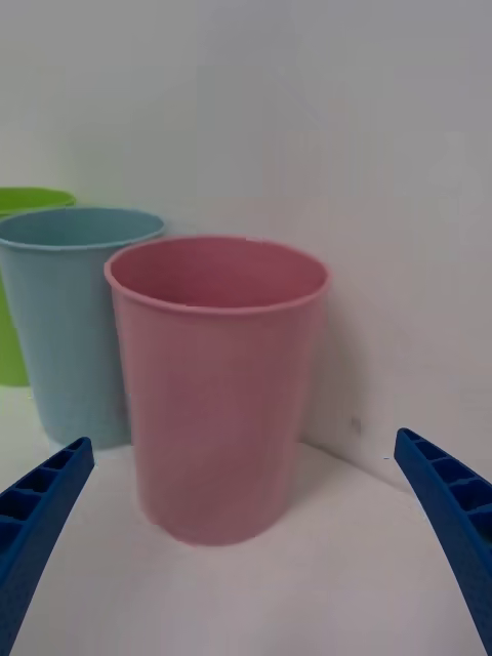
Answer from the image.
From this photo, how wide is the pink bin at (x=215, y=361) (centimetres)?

13.8 cm

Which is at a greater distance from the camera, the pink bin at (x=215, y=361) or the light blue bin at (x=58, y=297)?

the light blue bin

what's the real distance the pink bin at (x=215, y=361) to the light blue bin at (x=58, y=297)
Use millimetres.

170 mm

